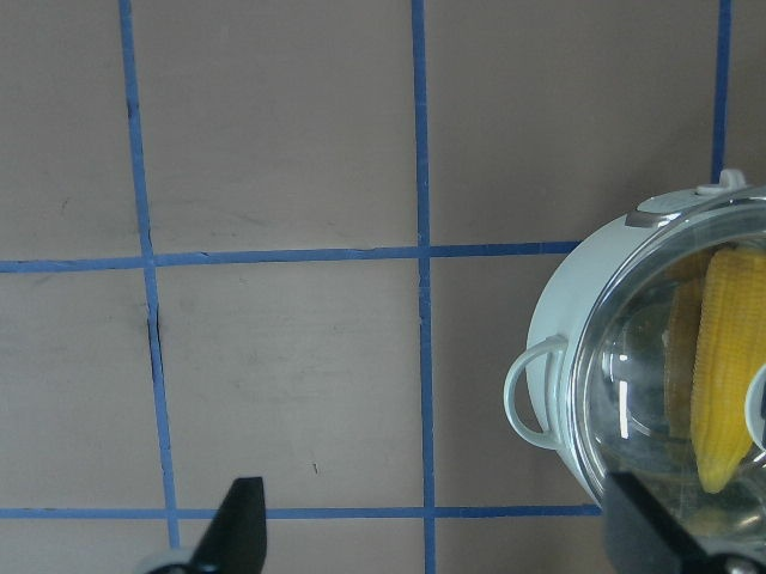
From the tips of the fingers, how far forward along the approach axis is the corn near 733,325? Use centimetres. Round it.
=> 22 centimetres
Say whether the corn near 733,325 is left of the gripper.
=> no
